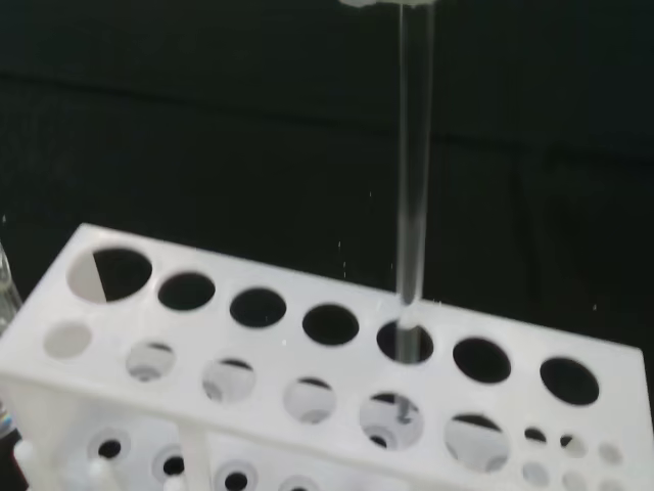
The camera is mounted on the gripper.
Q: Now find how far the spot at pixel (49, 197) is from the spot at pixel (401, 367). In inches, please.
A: 10.6 inches
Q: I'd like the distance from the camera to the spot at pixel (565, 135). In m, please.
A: 0.479 metres
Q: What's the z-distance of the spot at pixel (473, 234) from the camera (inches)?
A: 15.6 inches
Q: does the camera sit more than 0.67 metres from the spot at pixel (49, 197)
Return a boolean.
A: false
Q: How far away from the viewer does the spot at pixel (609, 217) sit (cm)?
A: 41.9 centimetres
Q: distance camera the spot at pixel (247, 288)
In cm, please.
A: 23.9 centimetres
